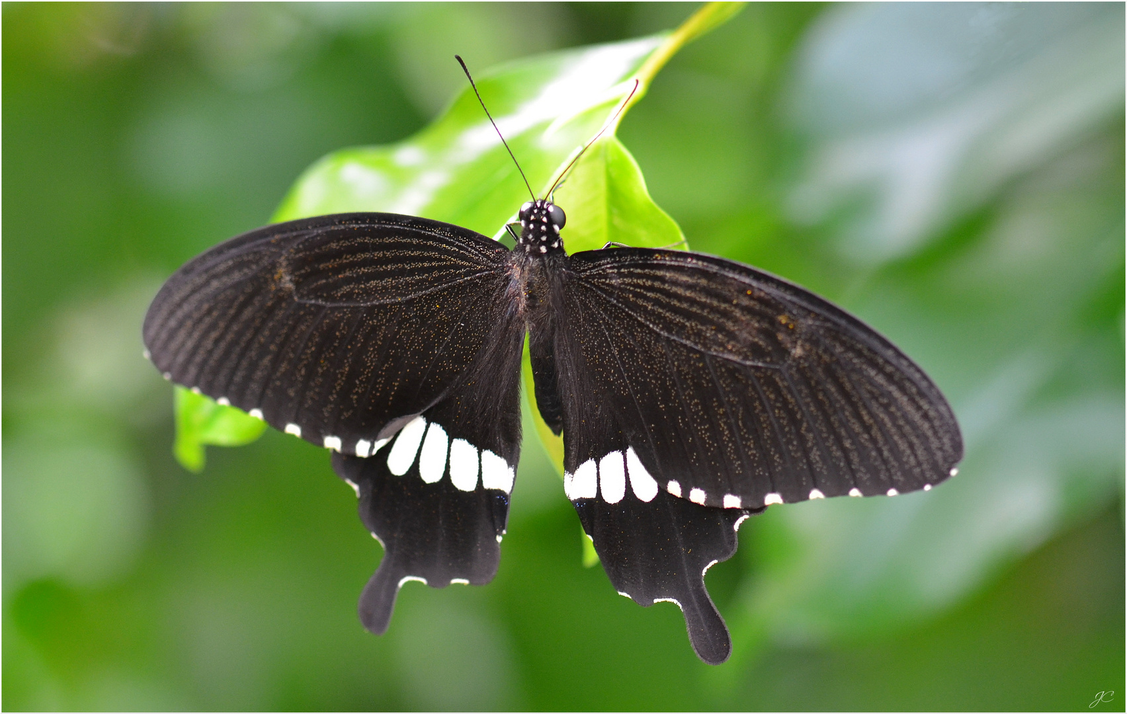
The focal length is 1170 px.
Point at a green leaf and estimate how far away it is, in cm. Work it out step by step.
Location: (475, 150)
Edges: (275, 217), (664, 38)
Size in the image = √((664 - 275)² + (217 - 38)²) = 428 px
True size ≈ 4.8 cm
Distance = focal length · true size / size in the image = 1170 · 4.8 / 428 = 13.1 cm
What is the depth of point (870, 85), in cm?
16.6
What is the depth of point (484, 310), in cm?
12.9
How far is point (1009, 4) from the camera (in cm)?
17.0
